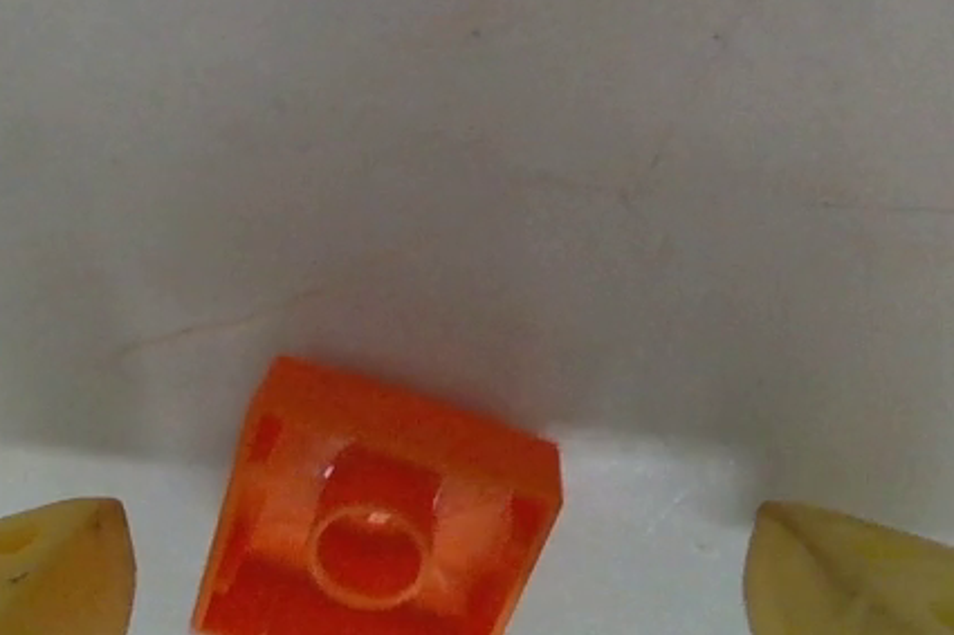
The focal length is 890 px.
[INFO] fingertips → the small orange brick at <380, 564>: 0.007 m
